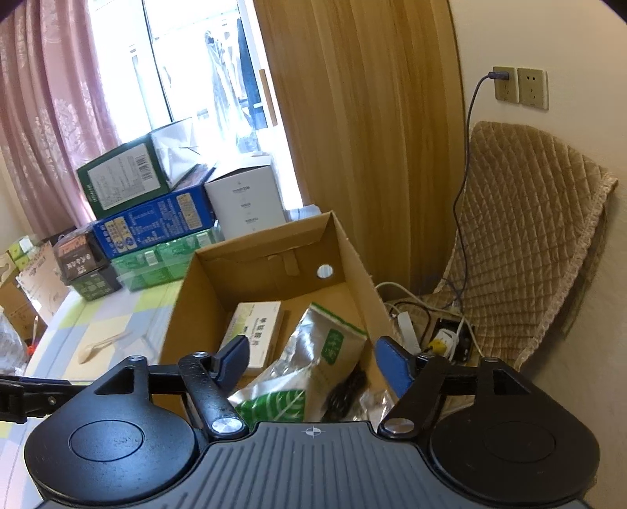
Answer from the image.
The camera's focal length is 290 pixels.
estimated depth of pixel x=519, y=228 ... 49.7 cm.
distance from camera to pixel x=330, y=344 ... 29.8 cm.
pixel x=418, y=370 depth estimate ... 8.9 cm.
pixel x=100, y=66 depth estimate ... 93.1 cm.
